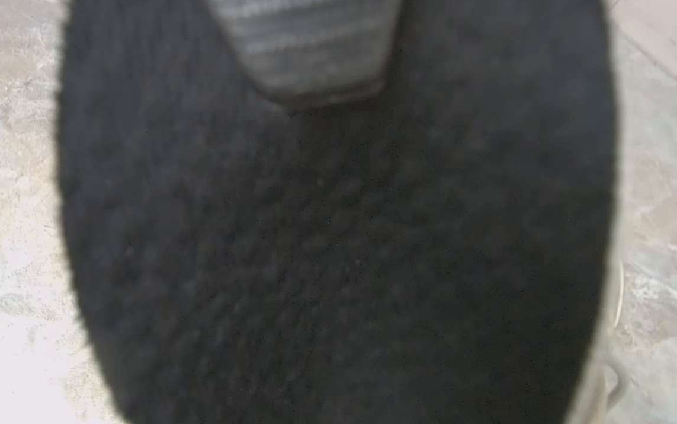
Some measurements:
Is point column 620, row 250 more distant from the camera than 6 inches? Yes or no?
Yes.

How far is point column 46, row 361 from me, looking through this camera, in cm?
Around 22.3 centimetres.

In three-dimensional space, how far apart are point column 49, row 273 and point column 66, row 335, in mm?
Around 42 millimetres.

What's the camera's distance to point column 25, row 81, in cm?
Around 31.2 centimetres.

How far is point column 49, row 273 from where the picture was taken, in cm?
Around 24.6 centimetres.

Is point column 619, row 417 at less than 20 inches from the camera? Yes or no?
Yes.

